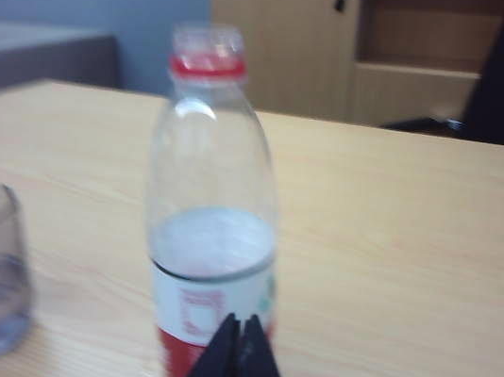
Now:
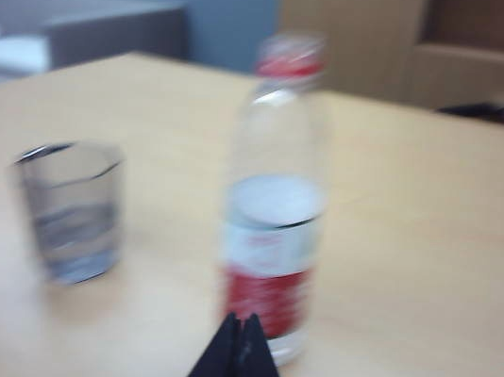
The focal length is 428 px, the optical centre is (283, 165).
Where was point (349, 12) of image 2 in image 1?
[285, 34]
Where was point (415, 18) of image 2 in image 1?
[351, 37]
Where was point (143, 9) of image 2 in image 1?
[67, 38]
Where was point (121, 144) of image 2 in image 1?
[31, 185]
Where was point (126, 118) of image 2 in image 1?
[39, 154]
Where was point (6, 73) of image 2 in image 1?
out of view
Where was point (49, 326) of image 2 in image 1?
out of view
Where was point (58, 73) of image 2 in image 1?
out of view
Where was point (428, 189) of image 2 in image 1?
[387, 210]
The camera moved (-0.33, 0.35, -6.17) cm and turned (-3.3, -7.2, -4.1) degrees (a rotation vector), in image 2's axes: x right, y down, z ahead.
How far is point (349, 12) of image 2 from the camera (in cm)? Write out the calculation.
Same point in image 1: (285, 34)
Lens distortion: small
Corrected for the turn = (285, 34) rotated by (3.3, 7.2, 4.1) degrees = (350, 7)
Parallax in y = 7 - 12 = -5 px, too small to triangulate
Depth ~ 146.4 cm
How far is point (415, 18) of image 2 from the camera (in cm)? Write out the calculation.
Same point in image 1: (351, 37)
Lens distortion: small
Corrected for the turn = (351, 37) rotated by (3.3, 7.2, 4.1) degrees = (420, 13)
Parallax in x = 420 - 415 = 5 px, too small to triangulate
Depth ~ 137.9 cm
